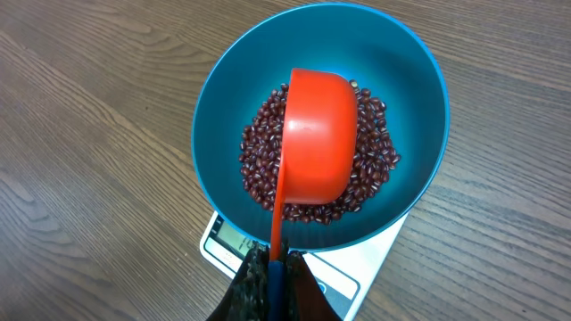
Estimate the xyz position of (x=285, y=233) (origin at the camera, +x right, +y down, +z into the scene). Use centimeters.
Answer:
(0.2, 5.1, 20.0)

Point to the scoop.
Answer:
(322, 134)

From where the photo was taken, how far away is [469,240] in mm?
229

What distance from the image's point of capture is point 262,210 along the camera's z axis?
0.215m

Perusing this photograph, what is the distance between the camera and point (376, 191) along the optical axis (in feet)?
0.706

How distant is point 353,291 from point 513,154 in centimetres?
17.0

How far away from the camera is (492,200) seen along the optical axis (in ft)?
0.755

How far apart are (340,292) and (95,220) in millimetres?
300

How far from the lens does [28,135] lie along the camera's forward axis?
0.427 m

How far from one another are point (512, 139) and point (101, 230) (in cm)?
43.3

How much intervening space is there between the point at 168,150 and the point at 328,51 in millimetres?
218

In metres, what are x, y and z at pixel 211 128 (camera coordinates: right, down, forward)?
(-0.055, -0.023, 0.222)

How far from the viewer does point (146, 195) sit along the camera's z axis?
33.5cm

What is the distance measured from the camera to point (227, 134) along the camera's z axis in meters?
0.238

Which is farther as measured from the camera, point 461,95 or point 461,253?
point 461,95

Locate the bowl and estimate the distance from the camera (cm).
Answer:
(219, 98), 22.6 cm

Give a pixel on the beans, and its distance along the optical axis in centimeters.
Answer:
(256, 152), 23.9 centimeters

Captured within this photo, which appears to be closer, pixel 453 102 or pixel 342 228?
pixel 342 228

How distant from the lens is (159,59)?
38.2 cm

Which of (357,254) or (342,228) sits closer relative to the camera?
(342,228)
